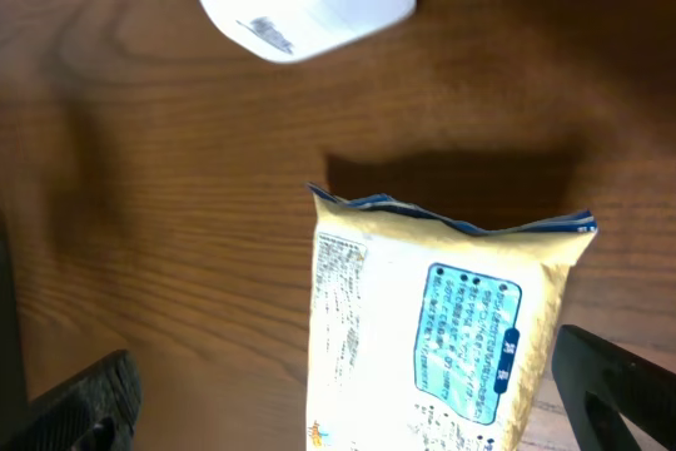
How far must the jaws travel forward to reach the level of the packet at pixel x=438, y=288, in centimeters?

5.6 cm.

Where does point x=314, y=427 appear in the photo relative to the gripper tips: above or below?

Below.

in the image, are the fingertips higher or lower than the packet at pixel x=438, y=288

Lower.

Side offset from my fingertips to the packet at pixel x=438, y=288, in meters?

Right by 0.039 m.

